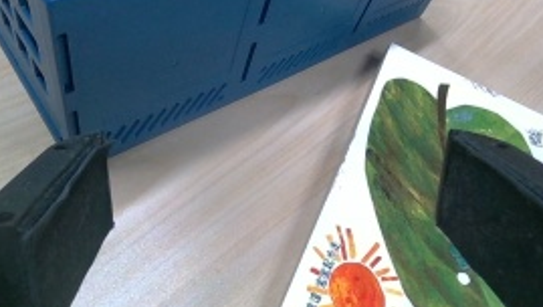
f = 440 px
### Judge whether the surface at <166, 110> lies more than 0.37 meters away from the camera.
No.

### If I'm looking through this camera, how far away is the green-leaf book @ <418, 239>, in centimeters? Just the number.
19.4

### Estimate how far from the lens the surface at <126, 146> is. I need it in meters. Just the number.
0.188

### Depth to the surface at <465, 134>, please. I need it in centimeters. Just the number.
9.6

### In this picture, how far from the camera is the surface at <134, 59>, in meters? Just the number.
0.147

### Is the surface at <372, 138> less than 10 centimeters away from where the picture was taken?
No.

